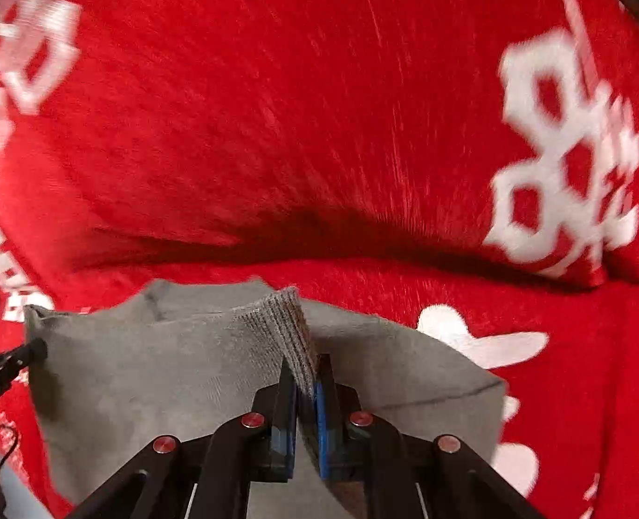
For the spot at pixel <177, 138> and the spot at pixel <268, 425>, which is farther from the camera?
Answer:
the spot at pixel <177, 138>
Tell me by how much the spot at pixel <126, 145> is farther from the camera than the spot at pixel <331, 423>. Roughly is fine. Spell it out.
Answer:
fifty-six millimetres
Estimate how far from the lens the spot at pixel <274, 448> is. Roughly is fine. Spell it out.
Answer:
sixty-six millimetres
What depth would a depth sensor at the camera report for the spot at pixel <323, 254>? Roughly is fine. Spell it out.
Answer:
two hundred twenty millimetres
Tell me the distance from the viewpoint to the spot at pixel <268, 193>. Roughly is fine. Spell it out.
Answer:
one hundred fifty-five millimetres
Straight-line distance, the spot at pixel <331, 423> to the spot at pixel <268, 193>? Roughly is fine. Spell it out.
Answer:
one hundred twenty-one millimetres
